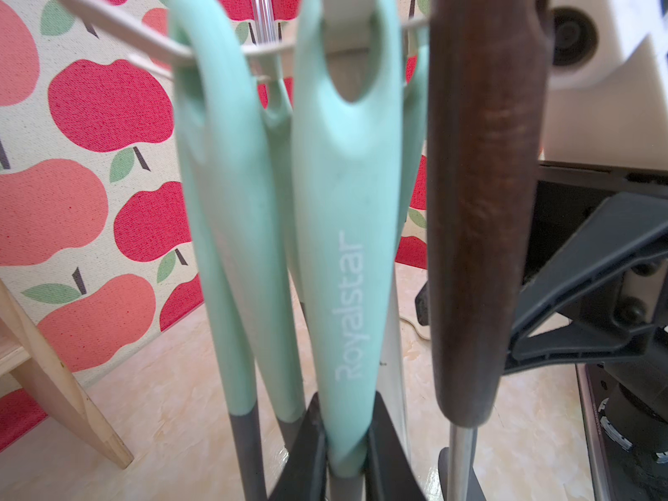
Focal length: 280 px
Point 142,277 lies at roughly 56.0 cm from the camera.
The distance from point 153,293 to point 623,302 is 67.5 cm.
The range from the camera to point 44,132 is 42.4 cm.
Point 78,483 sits 37.2 cm from the camera.
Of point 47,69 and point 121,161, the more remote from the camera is point 121,161.
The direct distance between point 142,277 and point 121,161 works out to 20.3 cm.
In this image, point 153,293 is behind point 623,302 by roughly 47.7 cm.
